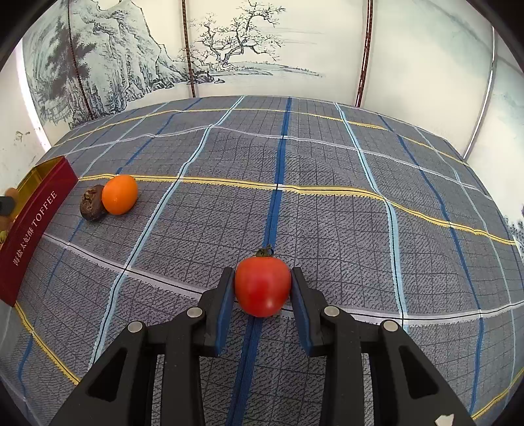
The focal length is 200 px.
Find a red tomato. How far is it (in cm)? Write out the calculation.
Pixel: (262, 280)
Edge pixels: (262, 256), (262, 317)
Span in the image = 317 - 256 = 61 px
Physical span ≈ 3.3 cm
Depth = focal length × physical span / span in the image = 200 × 3.3 / 61 = 10.8 cm
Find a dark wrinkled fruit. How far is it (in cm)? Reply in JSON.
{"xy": [91, 207], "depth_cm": 15.0}
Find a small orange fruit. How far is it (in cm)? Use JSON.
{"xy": [121, 191], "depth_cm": 15.0}
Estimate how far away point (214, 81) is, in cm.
47.8
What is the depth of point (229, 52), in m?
0.40
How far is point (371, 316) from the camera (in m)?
0.11
